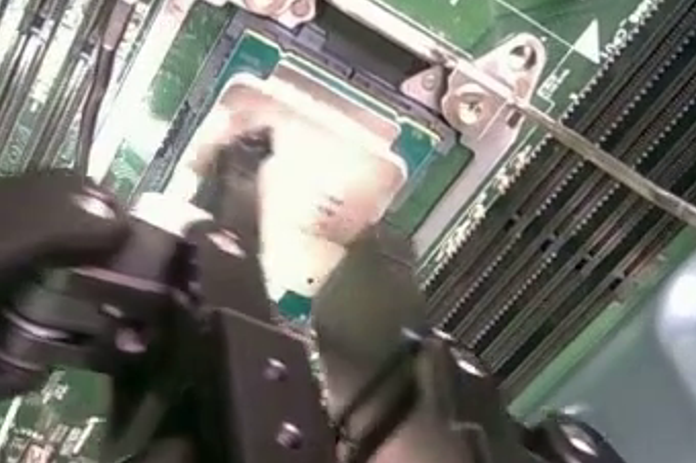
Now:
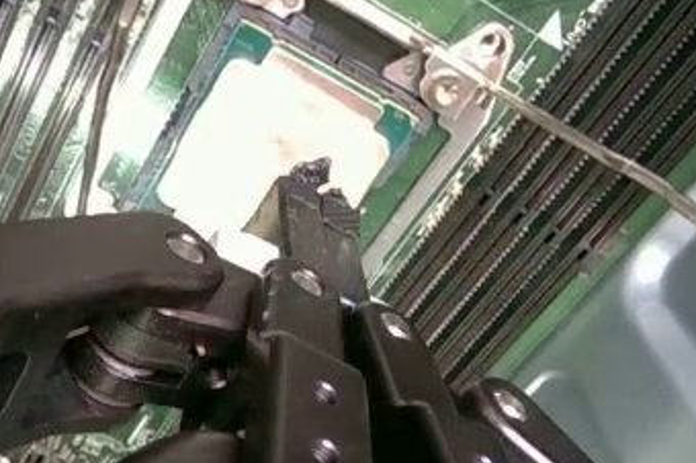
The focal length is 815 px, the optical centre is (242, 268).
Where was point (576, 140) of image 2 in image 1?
[609, 166]
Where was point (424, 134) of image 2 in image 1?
[445, 154]
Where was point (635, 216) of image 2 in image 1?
[674, 243]
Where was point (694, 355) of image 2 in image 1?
out of view
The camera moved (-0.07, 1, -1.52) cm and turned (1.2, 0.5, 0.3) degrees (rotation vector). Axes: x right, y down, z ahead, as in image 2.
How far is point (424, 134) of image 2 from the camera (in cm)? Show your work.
Same point in image 1: (445, 154)
Lens distortion: small
Without the rotation = (445, 154) rotated by (-1.2, -0.5, -0.3) degrees = (436, 171)
Disparity in y = 171 - 134 = 37 px
Pixels from centre = 171 - 268 = -97 px
Depth = (focal length * move down - pixels from centre * move ahead) / disparity = (815 * 1 - (-97) * (-1.52)) / 37 = (815 - 147.44) / 37 = 667.56 / 37 = 18.0 cm
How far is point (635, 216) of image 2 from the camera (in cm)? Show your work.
Same point in image 1: (674, 243)
Lens distortion: small
Without the rotation = (674, 243) rotated by (-1.2, -0.5, -0.3) degrees = (665, 258)
Disparity in y = 258 - 216 = 42 px
Pixels from centre = 258 - 268 = -10 px
Depth = (focal length * move down - pixels from centre * move ahead) / disparity = (815 * 1 - (-10) * (-1.52)) / 42 = (815 - 15.2) / 42 = 799.8 / 42 = 19.0 cm
